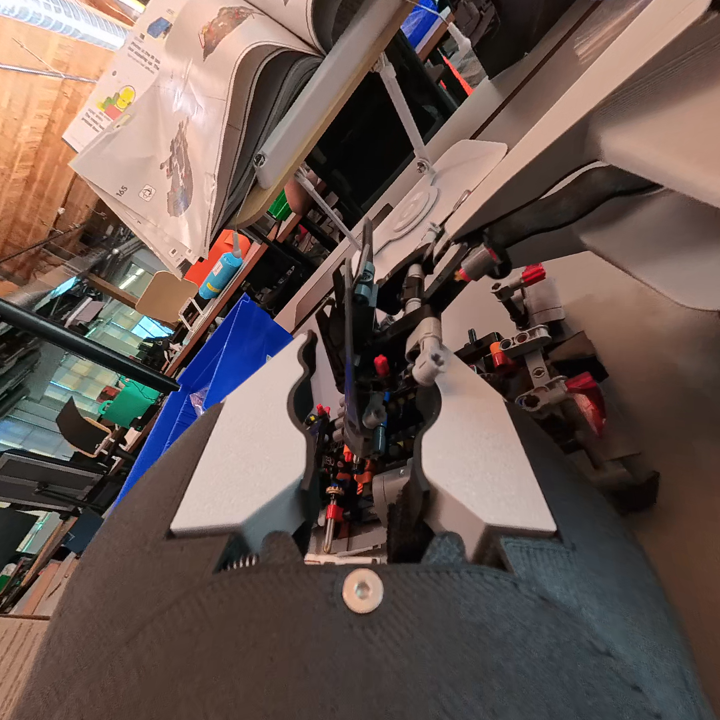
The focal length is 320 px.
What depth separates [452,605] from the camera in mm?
46

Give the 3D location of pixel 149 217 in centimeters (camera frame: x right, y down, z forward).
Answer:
(-22.6, -15.3, 35.5)

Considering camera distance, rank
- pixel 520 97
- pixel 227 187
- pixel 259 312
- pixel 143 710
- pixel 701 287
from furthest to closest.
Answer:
1. pixel 259 312
2. pixel 520 97
3. pixel 227 187
4. pixel 701 287
5. pixel 143 710

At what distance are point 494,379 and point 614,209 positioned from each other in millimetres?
88

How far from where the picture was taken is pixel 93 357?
0.86 metres

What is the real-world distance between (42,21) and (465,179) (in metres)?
3.85

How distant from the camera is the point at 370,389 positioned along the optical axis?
13.3cm

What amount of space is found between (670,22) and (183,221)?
0.37m

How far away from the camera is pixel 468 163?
0.39 metres

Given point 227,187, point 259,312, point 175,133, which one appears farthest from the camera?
point 259,312

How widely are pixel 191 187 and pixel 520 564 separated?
39.0 cm

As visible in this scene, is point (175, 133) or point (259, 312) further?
point (259, 312)

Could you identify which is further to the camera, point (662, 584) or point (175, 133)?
point (175, 133)

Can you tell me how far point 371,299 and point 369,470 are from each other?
0.355 feet

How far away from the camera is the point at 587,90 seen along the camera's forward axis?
76 millimetres

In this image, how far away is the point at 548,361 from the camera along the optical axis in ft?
0.49

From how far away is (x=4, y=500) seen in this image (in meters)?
1.20

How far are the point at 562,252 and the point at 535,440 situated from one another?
7.7cm

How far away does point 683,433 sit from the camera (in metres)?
0.12

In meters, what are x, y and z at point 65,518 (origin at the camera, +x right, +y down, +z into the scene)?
(-2.850, 1.534, 3.150)

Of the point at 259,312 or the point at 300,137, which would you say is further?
the point at 259,312

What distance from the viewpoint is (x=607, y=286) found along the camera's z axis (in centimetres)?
17.5

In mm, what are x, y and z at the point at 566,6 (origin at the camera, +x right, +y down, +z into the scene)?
(265, -453, 418)
